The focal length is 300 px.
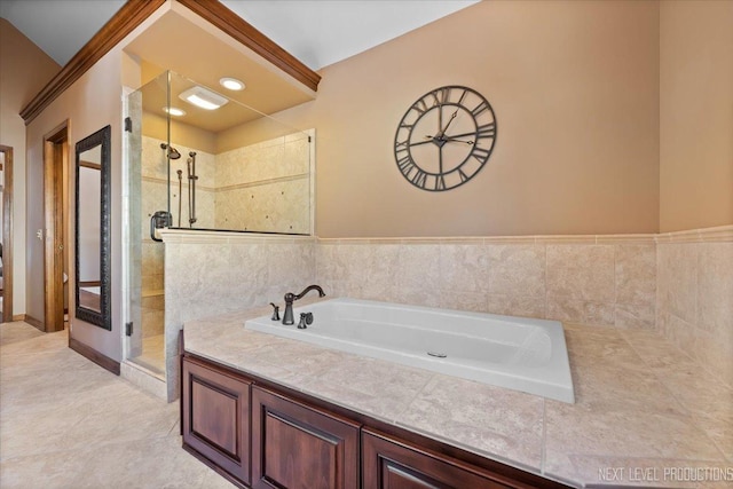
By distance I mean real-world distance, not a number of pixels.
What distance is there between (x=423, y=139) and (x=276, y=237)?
132 centimetres

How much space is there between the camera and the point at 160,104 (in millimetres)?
2104

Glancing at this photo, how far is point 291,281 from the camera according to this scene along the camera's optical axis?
238 centimetres

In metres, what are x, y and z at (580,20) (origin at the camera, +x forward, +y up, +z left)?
(1.70, 1.29, -1.23)

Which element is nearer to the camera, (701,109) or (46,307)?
(701,109)

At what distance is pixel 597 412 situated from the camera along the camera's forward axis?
2.52 ft

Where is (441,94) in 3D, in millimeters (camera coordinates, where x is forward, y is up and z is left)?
(2102, 1063, -532)

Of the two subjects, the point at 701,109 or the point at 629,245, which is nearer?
the point at 701,109

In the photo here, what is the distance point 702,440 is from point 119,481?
190 cm

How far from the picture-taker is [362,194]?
246 cm

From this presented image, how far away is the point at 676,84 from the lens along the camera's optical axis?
138 cm

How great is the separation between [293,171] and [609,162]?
2356mm

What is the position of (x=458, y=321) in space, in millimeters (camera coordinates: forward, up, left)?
(1783, -461, -554)

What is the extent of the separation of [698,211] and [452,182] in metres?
1.18

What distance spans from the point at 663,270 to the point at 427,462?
5.16 ft

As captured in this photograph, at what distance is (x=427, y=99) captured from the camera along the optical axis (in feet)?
7.07

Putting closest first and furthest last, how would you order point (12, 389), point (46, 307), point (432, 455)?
1. point (432, 455)
2. point (12, 389)
3. point (46, 307)

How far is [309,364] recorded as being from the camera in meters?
1.08

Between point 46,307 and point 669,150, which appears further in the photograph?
point 46,307

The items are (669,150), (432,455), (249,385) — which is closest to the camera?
(432,455)

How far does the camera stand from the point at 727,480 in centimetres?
56

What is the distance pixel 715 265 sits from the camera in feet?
3.41

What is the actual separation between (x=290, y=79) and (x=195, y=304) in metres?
1.94
